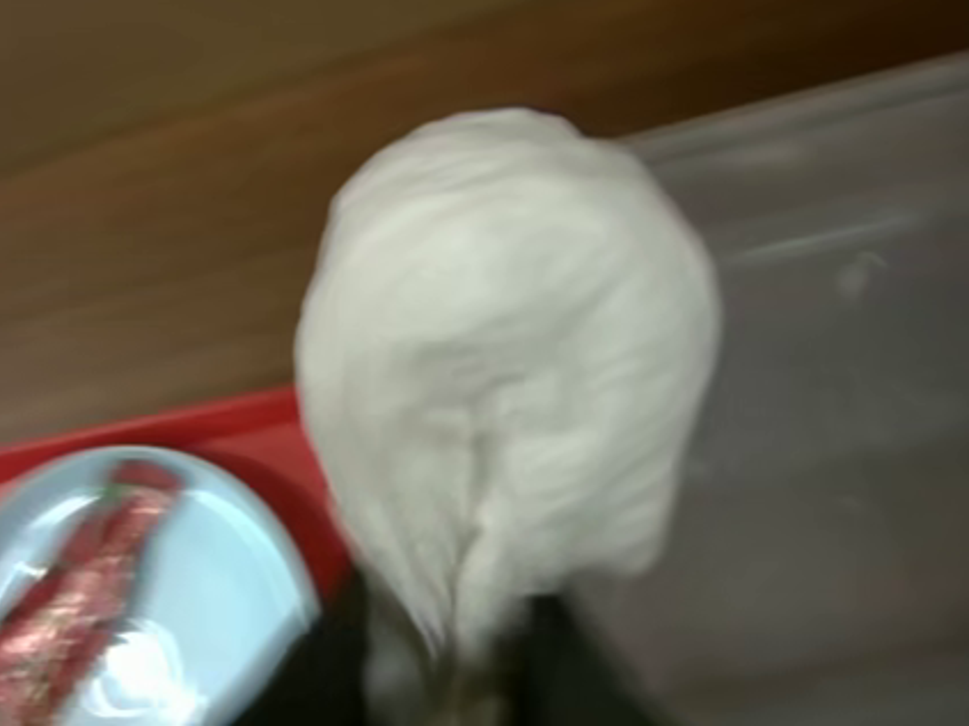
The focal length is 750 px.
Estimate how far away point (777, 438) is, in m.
0.292
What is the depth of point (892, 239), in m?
0.298
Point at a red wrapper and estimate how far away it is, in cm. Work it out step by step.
Location: (21, 672)
Opposite edges: (35, 583), (108, 640)
Size in the image = sqrt((108 - 35)^2 + (640 - 583)^2) = 93 px
True size ≈ 3.9 cm
Depth = focal length * true size / size in the image = 750 * 3.9 / 93 = 31.5 cm
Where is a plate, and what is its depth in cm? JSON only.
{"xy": [225, 603], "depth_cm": 30.0}
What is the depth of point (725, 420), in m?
0.297
